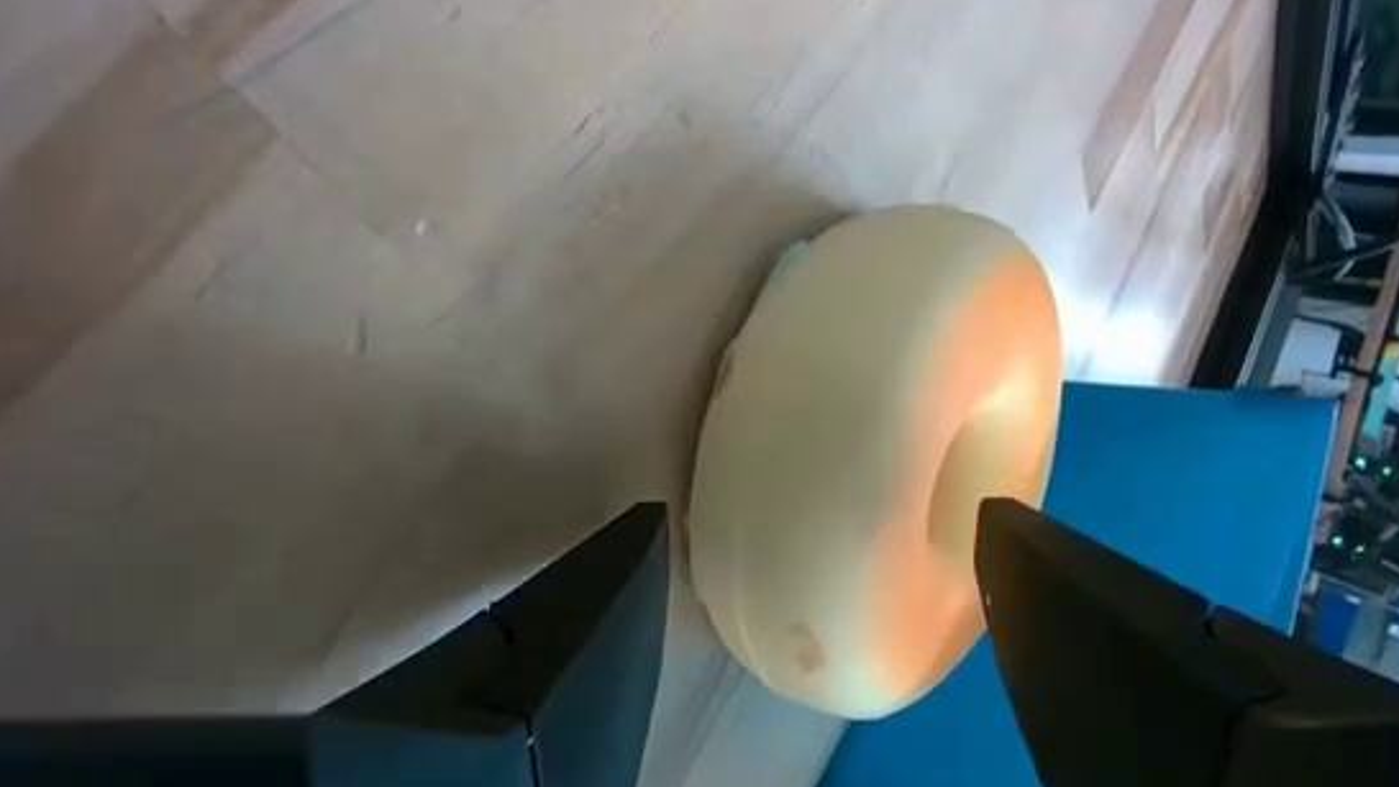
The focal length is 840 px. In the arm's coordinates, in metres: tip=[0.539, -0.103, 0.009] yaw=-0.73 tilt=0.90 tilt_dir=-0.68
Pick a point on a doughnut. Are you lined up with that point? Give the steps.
Doughnut: at (880, 424)
Going straight down, the gripper lands at: (842, 550)
Offset right in the picture ≈ 0.001 m
Offset up in the picture ≈ 0.018 m
Picture right, in the arm's axes = (cos(yaw), sin(yaw)) = (cos(-0.73), sin(-0.73)) = (0.745, -0.667)
Picture up, in the arm's axes = (-sin(yaw), cos(yaw)) = (0.667, 0.745)
Move = offset right × picture right + offset up × picture up = 0.001 × (0.745, -0.667) + 0.018 × (0.667, 0.745) = (0.013, 0.013) m
Goal = tip + move = (0.539, -0.103) + (0.013, 0.013) = (0.552, -0.090) m
Distance to move = √(0.013² + 0.013²) = 0.018 m
Lined up (within 0.02 m)? 0.018 < 0.02, so yes
